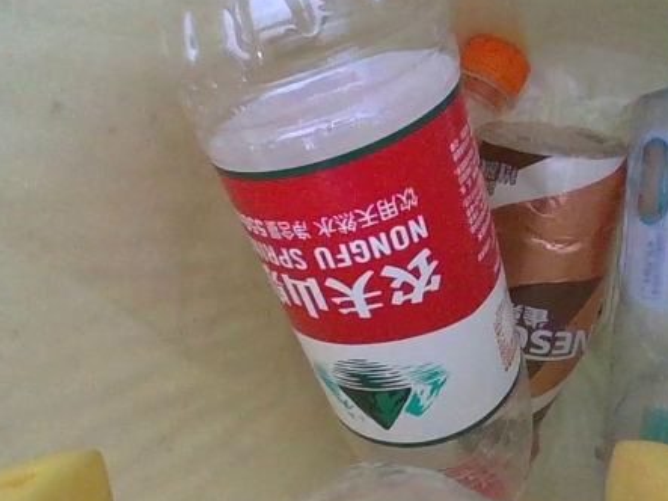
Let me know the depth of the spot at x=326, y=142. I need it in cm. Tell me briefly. In this image, the depth of the spot at x=326, y=142 is roughly 11.7 centimeters.
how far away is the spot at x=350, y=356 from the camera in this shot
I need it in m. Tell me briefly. Relative to the camera, the spot at x=350, y=356 sits at a depth of 0.144 meters.
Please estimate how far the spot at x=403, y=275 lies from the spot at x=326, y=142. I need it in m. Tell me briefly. As the crow flies, the spot at x=403, y=275 to the spot at x=326, y=142 is 0.034 meters.
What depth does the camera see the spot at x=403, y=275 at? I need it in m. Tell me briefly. The spot at x=403, y=275 sits 0.131 meters from the camera.
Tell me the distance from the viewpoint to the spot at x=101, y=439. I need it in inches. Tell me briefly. The spot at x=101, y=439 lies at roughly 6.3 inches from the camera.
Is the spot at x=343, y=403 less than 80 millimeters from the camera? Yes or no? no
